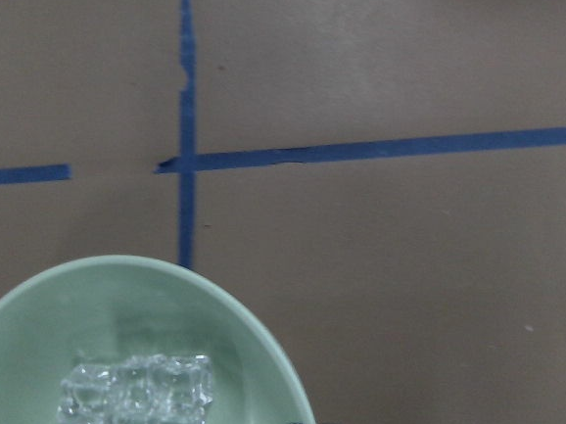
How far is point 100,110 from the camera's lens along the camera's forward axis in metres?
0.277

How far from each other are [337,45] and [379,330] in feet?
0.541

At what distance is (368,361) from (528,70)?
0.607 feet

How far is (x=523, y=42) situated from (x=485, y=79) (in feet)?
0.102

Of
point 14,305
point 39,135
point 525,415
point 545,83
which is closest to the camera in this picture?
point 14,305

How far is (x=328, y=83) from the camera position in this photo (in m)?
0.265

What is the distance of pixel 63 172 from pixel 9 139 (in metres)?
0.043

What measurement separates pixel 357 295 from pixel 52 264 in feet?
0.589

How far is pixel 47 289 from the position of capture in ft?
0.645

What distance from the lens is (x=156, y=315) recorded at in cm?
21.6

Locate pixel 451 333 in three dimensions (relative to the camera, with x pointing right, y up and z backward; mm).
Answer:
(90, -64, -242)

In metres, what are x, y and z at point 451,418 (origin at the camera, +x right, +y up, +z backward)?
(0.087, -0.107, -0.236)

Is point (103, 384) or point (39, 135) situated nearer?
point (103, 384)

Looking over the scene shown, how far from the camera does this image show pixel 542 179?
0.814 ft

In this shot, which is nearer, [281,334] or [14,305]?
[14,305]

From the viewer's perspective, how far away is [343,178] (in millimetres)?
258

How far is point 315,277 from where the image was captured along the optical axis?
0.829ft

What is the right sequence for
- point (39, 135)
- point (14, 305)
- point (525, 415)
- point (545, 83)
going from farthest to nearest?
1. point (39, 135)
2. point (545, 83)
3. point (525, 415)
4. point (14, 305)

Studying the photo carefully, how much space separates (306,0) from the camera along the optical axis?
0.272 m

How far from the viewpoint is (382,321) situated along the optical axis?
0.246 metres

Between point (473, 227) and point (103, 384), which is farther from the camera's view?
point (473, 227)

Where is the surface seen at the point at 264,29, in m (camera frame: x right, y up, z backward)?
(-0.011, 0.110, -0.273)

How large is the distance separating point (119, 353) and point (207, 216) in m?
0.087
